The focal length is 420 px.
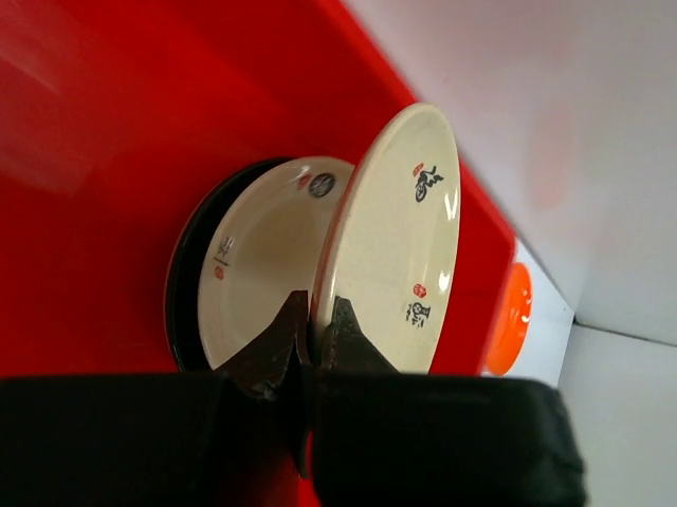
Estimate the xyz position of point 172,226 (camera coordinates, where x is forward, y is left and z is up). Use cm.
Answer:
(20.7, 8.3, 1.5)

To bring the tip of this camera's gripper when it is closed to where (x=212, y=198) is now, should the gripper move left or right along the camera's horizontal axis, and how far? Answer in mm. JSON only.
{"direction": "left", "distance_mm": 53}

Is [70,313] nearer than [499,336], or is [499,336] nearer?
[70,313]

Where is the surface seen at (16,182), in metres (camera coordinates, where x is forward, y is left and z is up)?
(0.159, 0.125, 0.029)

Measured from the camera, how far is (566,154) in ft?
1.095

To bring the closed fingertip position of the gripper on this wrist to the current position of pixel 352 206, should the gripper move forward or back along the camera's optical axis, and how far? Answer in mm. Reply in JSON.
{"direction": "back", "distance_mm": 27}

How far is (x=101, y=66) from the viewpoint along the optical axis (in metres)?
0.175

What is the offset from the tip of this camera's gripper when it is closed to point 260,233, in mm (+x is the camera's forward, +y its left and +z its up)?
(52, 32, 28)

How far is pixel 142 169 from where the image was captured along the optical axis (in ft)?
0.632

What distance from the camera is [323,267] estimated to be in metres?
0.118

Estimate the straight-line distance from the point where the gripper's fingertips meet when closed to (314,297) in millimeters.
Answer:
33

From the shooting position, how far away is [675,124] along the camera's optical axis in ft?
0.848

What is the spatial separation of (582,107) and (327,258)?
0.248 metres

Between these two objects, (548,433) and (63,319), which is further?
(63,319)

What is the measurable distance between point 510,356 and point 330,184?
1.517 ft

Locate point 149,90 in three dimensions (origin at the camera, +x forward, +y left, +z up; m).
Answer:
(0.190, 0.087, 0.077)

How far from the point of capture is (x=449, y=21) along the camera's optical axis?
244 mm

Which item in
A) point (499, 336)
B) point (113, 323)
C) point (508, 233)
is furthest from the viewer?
point (499, 336)

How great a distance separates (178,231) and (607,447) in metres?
0.916

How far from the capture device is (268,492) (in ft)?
0.224

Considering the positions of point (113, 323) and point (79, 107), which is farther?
point (113, 323)

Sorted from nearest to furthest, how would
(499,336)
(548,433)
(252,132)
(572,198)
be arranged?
(548,433) < (252,132) < (572,198) < (499,336)

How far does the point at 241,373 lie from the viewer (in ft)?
0.254

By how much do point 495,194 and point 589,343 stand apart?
1.976ft

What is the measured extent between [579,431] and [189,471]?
991 mm

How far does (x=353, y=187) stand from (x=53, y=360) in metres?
0.151

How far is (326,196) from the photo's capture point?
0.211 meters
